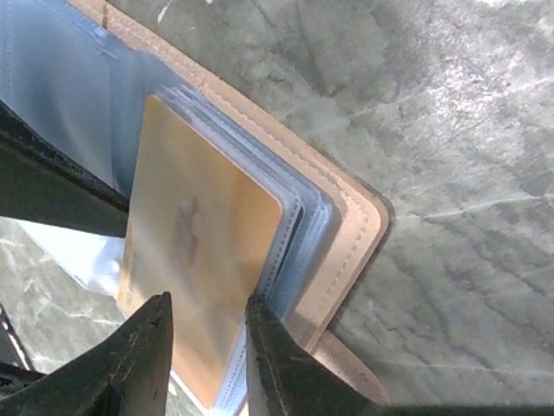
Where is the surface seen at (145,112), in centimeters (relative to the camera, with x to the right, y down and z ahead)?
(-3.7, -2.6, 15.7)

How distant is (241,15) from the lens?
5.43 inches

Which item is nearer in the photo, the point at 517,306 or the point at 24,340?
the point at 517,306

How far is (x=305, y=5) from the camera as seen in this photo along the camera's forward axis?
12.5cm

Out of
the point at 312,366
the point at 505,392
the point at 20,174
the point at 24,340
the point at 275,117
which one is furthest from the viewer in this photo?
the point at 24,340

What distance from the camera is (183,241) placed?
162 millimetres

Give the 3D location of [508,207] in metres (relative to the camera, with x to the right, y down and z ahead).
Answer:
(0.042, 0.000, 0.109)

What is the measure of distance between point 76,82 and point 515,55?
13.4 cm

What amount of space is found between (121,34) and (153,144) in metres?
0.035

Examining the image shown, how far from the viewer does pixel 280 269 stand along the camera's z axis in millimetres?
143

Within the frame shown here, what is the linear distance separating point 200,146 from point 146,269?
52 mm

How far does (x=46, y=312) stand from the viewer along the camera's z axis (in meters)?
0.277

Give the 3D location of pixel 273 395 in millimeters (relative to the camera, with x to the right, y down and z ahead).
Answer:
(-1, 27, 81)

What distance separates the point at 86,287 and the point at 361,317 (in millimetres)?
137

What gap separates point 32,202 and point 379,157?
11.2 cm

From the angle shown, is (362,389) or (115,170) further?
(115,170)

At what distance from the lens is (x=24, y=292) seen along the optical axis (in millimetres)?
291

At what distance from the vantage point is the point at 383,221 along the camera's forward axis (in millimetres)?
126

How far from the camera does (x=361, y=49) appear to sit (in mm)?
119

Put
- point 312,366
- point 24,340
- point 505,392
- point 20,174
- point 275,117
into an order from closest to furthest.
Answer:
point 312,366 → point 505,392 → point 275,117 → point 20,174 → point 24,340

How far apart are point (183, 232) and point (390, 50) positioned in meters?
0.076

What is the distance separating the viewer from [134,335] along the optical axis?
0.355 feet

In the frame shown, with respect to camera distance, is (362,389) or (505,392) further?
(362,389)
